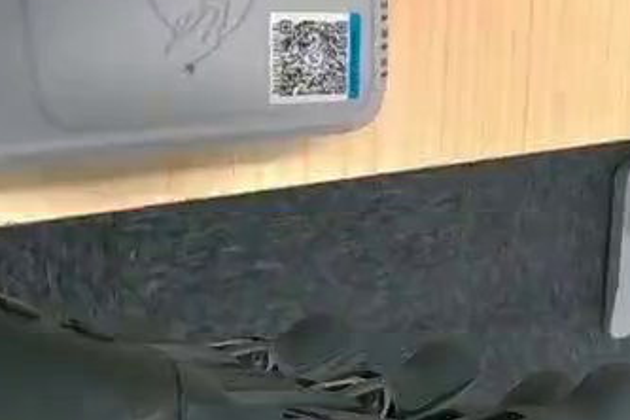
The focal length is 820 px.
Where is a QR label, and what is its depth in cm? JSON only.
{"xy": [311, 42], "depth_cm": 20.2}
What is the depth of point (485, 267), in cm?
131.2
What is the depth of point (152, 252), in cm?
100.7
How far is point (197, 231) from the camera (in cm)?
103.4
